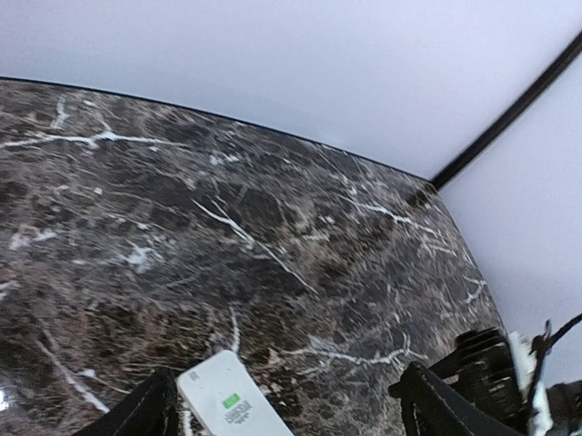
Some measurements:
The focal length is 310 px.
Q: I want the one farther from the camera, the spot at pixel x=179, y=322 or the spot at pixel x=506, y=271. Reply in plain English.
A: When the spot at pixel x=179, y=322 and the spot at pixel x=506, y=271 are compared by camera distance, the farther is the spot at pixel x=506, y=271.
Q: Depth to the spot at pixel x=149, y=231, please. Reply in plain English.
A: The depth of the spot at pixel x=149, y=231 is 0.281m.
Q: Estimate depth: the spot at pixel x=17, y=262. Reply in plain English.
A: The distance from the camera to the spot at pixel x=17, y=262 is 0.191m.
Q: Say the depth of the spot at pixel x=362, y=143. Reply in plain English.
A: The distance between the lens and the spot at pixel x=362, y=143 is 0.619m.
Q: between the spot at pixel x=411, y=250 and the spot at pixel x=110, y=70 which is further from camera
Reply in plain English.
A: Of the spot at pixel x=411, y=250 and the spot at pixel x=110, y=70, the camera is farther from the spot at pixel x=411, y=250.
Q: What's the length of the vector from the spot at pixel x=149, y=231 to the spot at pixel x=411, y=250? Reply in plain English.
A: The 3D distance between the spot at pixel x=149, y=231 and the spot at pixel x=411, y=250 comes to 0.417m.
